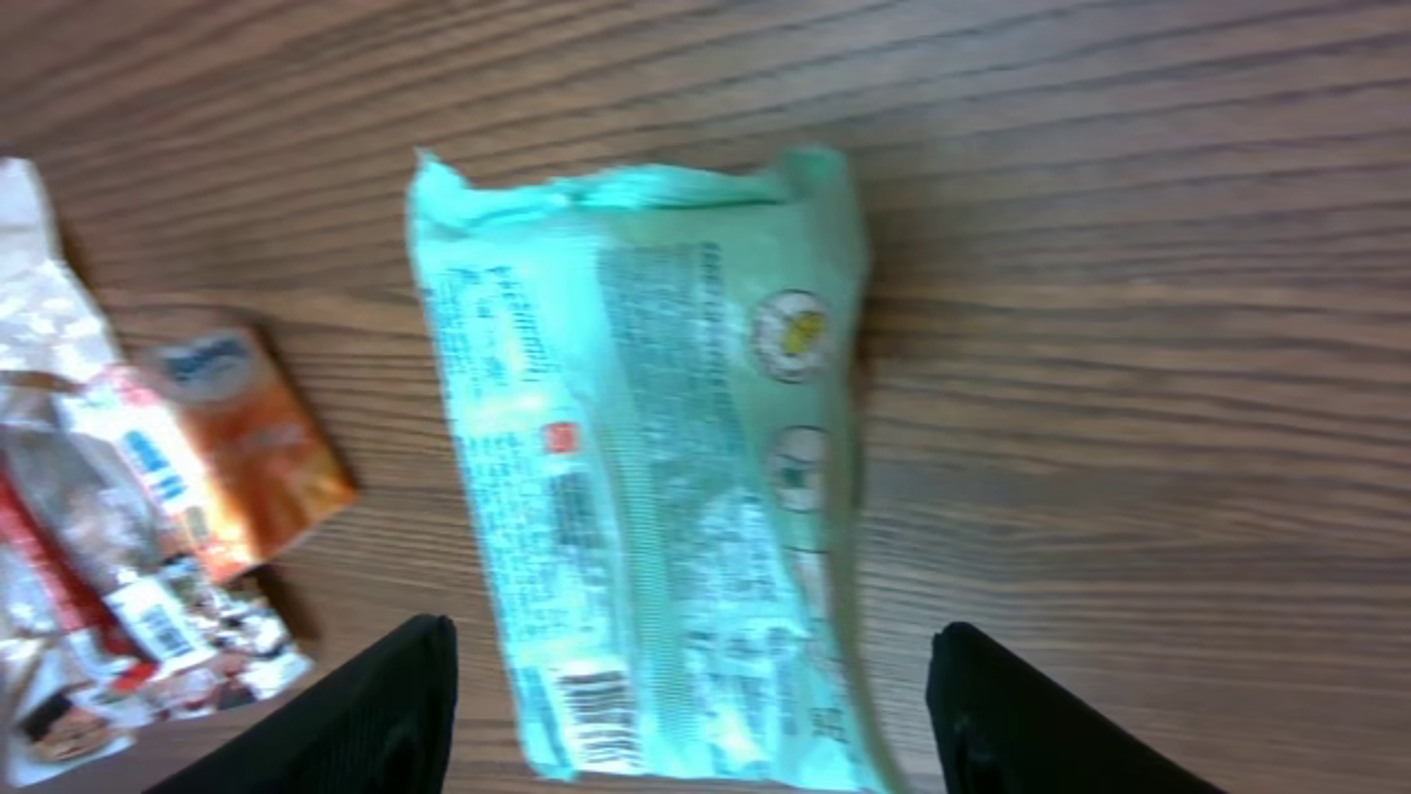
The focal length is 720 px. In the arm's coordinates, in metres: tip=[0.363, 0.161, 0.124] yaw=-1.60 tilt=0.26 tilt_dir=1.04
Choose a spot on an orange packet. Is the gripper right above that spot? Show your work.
Orange packet: pixel (281, 484)
Where the gripper would land: (729, 572)
Offset right in the picture ≈ -0.172 m
Offset up in the picture ≈ -0.041 m, ignoring height (the point only appears above the landing spot because of the viewpoint)
Picture right, in the arm's axes = (cos(yaw), sin(yaw)) = (cos(-1.60), sin(-1.60)) = (-0.029, -1.000)
Picture up, in the arm's axes = (-sin(yaw), cos(yaw)) = (1.000, -0.029)
Move = offset right × picture right + offset up × picture up = -0.172 × (-0.029, -1.000) + (-0.041) × (1.000, -0.029) = (-0.036, 0.173) m
Goal = tip + move = (0.363, 0.161) + (-0.036, 0.173) = (0.327, 0.334) m
Distance to move = √((-0.036)² + 0.173²) = 0.177 m
Lined up (within 0.02 m)? 0.177 ≥ 0.02, so no
